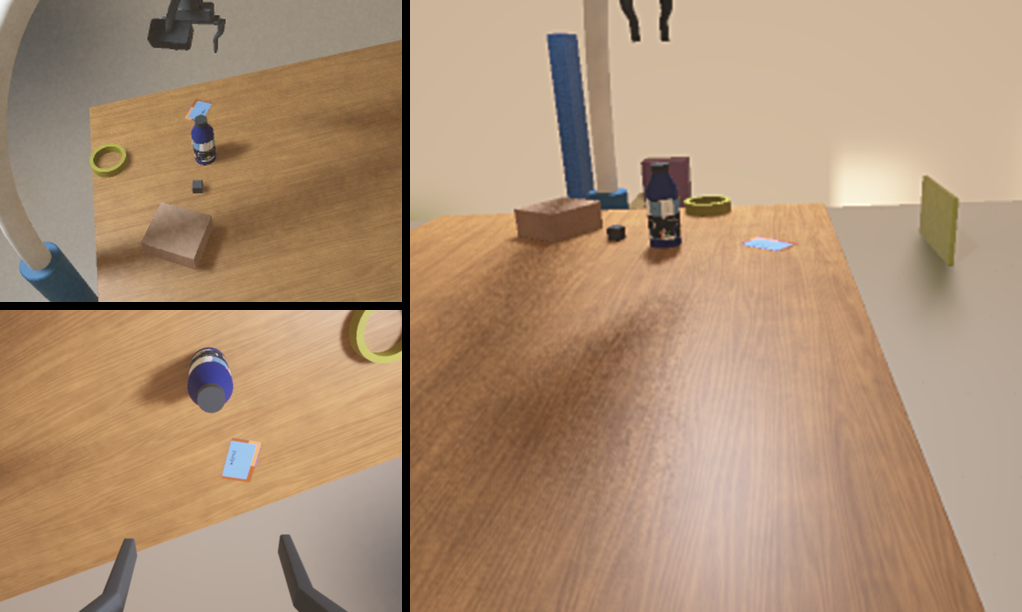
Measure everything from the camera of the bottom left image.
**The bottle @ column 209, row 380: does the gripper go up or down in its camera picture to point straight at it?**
Direction: up.

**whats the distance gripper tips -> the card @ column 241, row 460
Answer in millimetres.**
That's about 367 millimetres.

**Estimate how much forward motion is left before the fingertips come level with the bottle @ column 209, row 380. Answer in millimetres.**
Approx. 207 millimetres.

